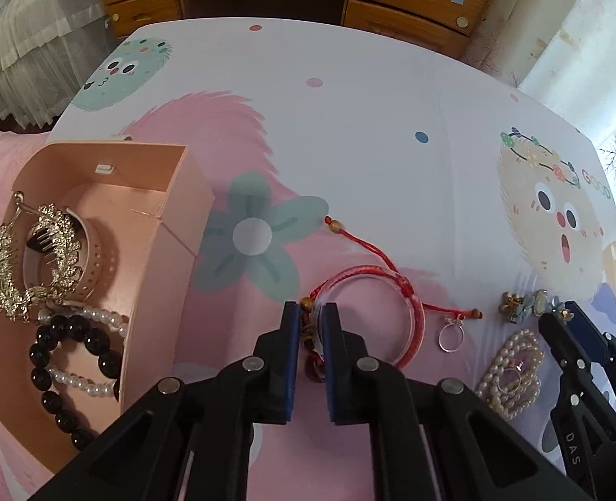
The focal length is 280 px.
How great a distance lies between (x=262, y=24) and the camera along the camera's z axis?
0.213 m

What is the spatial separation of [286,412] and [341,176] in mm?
132

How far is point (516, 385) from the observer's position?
12.4 cm

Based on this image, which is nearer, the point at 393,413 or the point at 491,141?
the point at 393,413

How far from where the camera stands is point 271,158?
0.161m

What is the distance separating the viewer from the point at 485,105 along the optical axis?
19.9 cm

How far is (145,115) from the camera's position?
16.8 centimetres

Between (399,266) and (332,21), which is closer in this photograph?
(399,266)

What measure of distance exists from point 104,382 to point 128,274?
0.066 m

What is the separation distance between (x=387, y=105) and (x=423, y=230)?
0.339ft

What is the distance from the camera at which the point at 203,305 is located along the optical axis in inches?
5.24

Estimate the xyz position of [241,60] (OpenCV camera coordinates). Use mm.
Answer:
(-58, -160, 190)

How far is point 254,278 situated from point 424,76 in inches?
9.01

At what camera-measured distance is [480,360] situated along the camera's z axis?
13.2 cm

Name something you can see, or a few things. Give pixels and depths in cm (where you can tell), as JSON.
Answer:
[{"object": "pink box", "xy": [163, 276], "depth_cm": 10.4}, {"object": "red cord bracelet", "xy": [390, 311]}, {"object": "black bead bracelet", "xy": [62, 357]}, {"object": "gold filigree ornament", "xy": [26, 262]}, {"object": "thin ring", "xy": [448, 338]}]

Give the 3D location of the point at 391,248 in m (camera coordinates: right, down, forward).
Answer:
(0.046, -0.001, 0.149)

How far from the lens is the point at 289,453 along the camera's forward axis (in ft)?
0.371

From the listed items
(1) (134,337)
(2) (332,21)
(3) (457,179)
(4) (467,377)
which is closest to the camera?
(1) (134,337)
